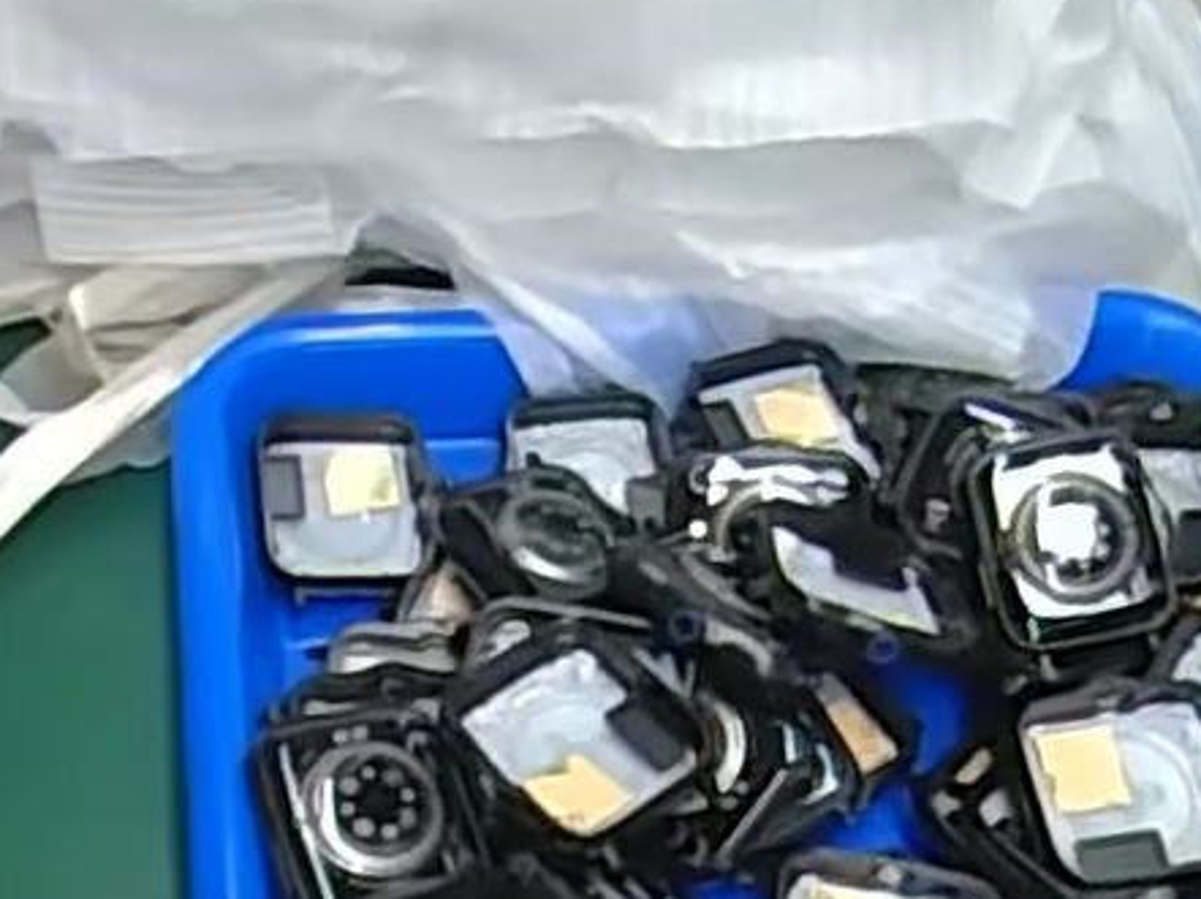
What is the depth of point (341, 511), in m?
0.397
